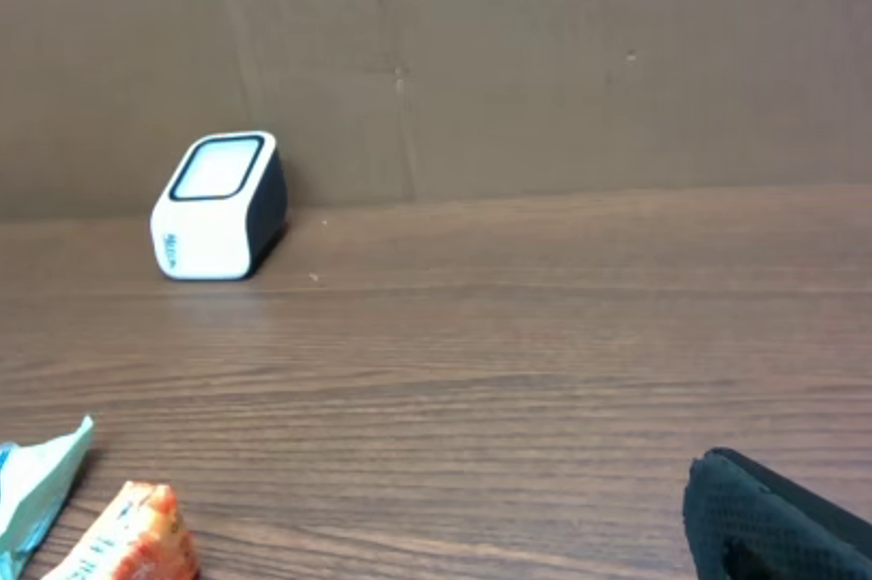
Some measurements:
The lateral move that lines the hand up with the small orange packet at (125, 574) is 3.5 inches to the left.
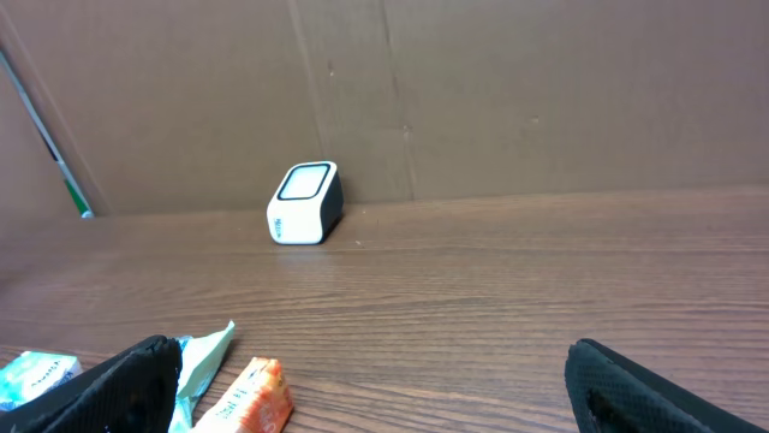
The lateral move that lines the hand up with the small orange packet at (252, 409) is 3.5 inches to the left.
